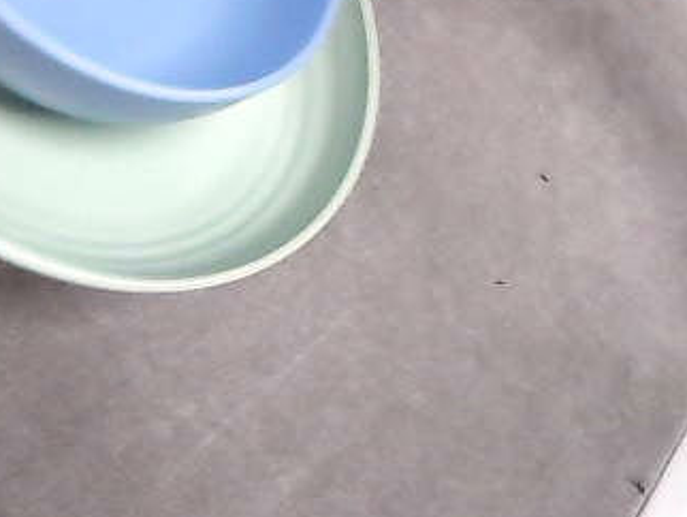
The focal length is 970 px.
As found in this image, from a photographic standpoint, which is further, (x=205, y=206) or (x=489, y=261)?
(x=489, y=261)

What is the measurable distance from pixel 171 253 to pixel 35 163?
0.058 m

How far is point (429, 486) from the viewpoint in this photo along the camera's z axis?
371 millimetres

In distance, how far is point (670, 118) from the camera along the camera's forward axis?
58.5 cm

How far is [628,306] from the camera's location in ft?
1.583

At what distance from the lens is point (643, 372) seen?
46.3cm

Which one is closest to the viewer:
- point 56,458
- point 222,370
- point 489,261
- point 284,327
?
point 56,458

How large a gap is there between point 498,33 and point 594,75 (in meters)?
0.065

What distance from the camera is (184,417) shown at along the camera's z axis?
1.095 feet

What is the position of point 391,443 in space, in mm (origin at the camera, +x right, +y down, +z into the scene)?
(19, 71, 373)

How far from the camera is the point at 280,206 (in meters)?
0.382

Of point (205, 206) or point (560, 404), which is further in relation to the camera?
point (560, 404)

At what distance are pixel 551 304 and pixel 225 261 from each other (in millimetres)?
182

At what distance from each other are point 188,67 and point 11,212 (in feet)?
0.291

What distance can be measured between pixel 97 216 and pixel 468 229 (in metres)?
0.184

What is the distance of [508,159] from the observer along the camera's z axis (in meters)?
0.496

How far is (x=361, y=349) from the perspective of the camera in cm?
38.9

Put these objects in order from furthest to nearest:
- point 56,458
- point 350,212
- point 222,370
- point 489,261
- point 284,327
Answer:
point 489,261 > point 350,212 > point 284,327 > point 222,370 > point 56,458

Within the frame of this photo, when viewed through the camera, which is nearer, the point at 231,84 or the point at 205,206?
the point at 231,84

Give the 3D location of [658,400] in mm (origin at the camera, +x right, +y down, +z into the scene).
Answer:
(145, 66, 458)

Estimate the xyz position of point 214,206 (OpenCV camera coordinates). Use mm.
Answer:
(-50, -20, 378)

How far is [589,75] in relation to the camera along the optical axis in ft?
1.864

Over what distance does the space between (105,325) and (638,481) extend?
241mm
